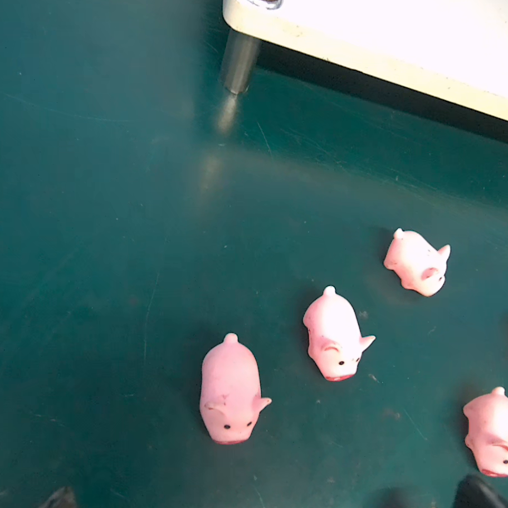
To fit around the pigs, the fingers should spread 3 centimeters.
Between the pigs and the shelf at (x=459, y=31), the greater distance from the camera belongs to the shelf.
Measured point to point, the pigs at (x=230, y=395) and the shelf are 32 centimeters apart.
